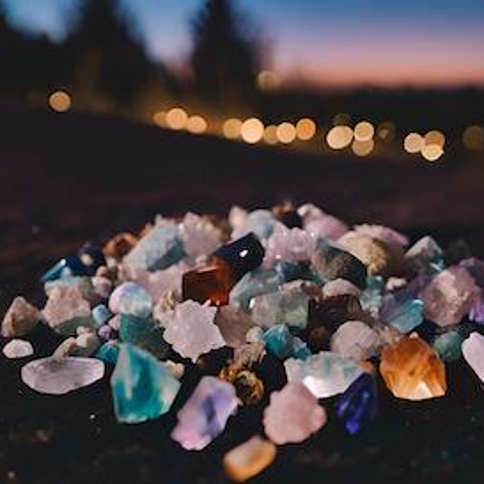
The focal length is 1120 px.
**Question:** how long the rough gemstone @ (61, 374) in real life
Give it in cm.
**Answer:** 2.8 centimeters

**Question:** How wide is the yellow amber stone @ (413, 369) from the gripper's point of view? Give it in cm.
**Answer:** 2.4 centimeters

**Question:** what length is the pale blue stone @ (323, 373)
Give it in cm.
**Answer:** 2.4 centimeters

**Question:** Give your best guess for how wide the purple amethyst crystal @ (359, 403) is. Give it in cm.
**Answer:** 1.2 centimeters

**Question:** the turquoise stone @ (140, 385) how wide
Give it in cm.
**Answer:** 2.0 centimeters

